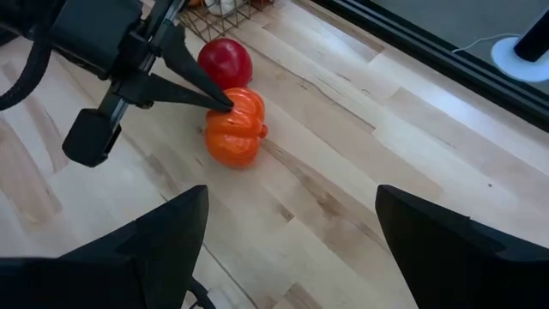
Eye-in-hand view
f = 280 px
- fingertip move to the red fruit at (225, 62) (L/R, U/D, F/B): left by 6.7 cm / up by 3.9 cm / forward by 24.6 cm
- the orange pumpkin at (234, 125) depth along approach from the fingertips: 16.9 cm
- the orange pumpkin at (234, 125) left/right from fingers: left by 4.8 cm
